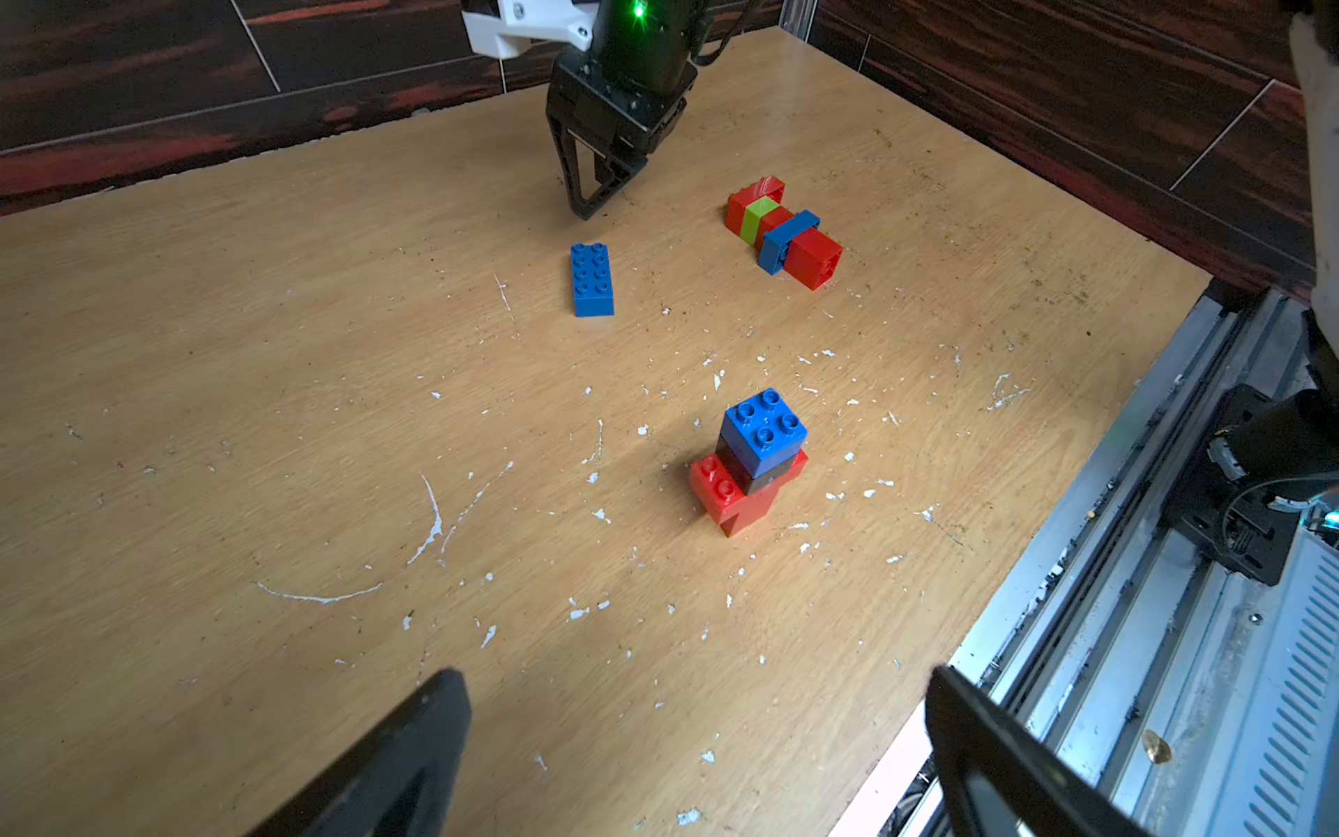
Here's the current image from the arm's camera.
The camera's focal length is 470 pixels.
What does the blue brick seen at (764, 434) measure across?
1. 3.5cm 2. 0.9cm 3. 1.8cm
1.
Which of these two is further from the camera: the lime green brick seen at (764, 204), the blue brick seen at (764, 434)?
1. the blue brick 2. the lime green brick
2.
